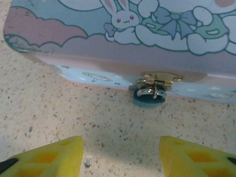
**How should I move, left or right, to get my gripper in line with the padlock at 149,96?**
Easy: right.

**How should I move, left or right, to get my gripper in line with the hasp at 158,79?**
Easy: right.

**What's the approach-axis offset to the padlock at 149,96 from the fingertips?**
1 in forward.

